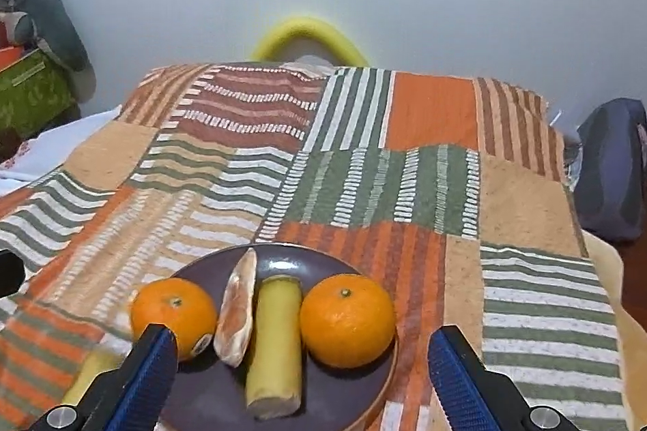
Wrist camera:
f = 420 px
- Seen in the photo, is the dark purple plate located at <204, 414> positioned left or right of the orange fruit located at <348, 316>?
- Left
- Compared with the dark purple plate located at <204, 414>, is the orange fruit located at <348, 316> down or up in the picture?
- Up
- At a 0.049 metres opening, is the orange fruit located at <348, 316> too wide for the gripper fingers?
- Yes
